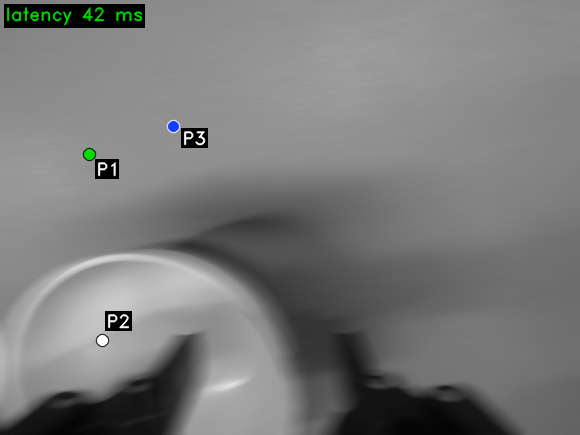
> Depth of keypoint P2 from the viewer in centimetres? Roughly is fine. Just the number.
20
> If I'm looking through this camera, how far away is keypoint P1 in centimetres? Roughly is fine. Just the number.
19
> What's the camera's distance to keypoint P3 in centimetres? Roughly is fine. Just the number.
18
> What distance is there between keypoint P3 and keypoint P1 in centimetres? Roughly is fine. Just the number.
5
